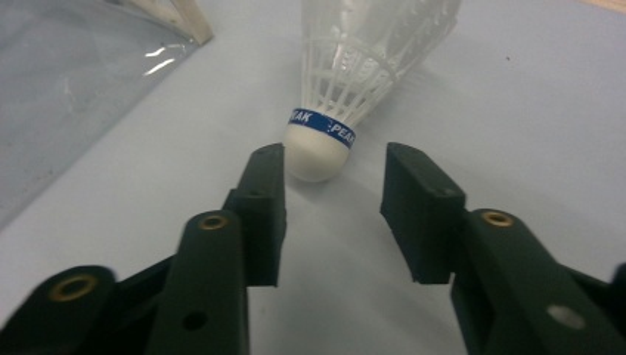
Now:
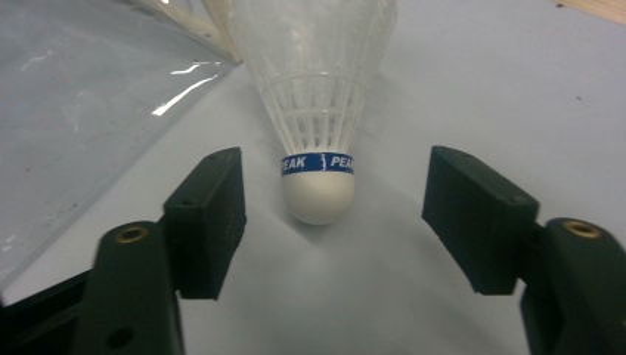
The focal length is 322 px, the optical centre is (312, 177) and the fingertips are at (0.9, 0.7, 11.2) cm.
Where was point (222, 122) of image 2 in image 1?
[184, 96]
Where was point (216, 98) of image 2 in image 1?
[181, 76]
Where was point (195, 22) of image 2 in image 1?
[161, 10]
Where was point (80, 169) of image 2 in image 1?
[56, 141]
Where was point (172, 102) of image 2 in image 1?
[139, 81]
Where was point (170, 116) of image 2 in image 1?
[138, 92]
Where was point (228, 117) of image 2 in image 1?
[189, 92]
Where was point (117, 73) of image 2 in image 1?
[91, 58]
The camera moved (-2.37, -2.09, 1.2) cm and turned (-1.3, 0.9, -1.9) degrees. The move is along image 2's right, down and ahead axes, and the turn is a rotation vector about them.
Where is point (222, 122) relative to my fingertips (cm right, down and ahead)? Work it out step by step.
Match in image 1: (184, 96)
Lens distortion: small
Without the rotation = (184, 96) rotated by (1.3, -0.9, 1.9) degrees = (180, 83)
Disparity in x = 180 - 222 = -42 px
Pixels from centre = 180 - 312 = -132 px
Depth = (focal length * move right - pixels from centre * move ahead) / disparity = (322 * (-2.37) - (-132) * 1.2) / (-42) = (-763.14 - (-158.4)) / (-42) = -604.74 / (-42) = 14.4 cm
Right of the camera = (x - centre x) * depth / focal length = (222 - 312) * 14.4 / 322 = -4.0 cm
Down from the camera = (y - centre y) * depth / focal length = (122 - 177) * 14.4 / 322 = -2.5 cm
From the fingertips = (right, down, depth) - fingertips = (-4.0, -2.5, 14.4) - (0.9, 0.7, 11.2) = (-4.9, -3.2, 3.2) cm
Between the fingers? no
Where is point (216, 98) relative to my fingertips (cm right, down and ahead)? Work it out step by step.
Match in image 1: (181, 76)
Lens distortion: small
Without the rotation = (181, 76) rotated by (1.3, -0.9, 1.9) degrees = (178, 63)
Disparity in x = 178 - 216 = -38 px
Pixels from centre = 178 - 312 = -134 px
Depth = (focal length * move right - pixels from centre * move ahead) / disparity = (322 * (-2.37) - (-134) * 1.2) / (-38) = (-763.14 - (-160.8)) / (-38) = -602.34 / (-38) = 15.9 cm
Right of the camera = (x - centre x) * depth / focal length = (216 - 312) * 15.9 / 322 = -4.7 cm
Down from the camera = (y - centre y) * depth / focal length = (98 - 177) * 15.9 / 322 = -3.9 cm
From the fingertips = (right, down, depth) - fingertips = (-4.7, -3.9, 15.9) - (0.9, 0.7, 11.2) = (-5.6, -4.6, 4.7) cm
Between the fingers? no
